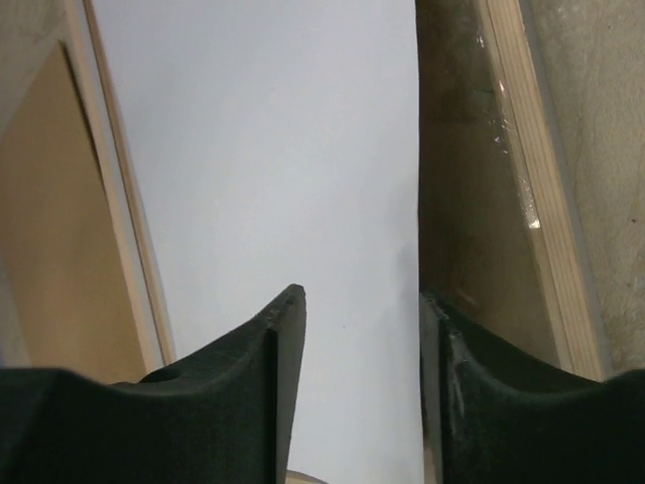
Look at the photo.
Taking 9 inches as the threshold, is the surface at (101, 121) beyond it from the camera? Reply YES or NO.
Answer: YES
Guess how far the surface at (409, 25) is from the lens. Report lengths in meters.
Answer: About 0.206 meters
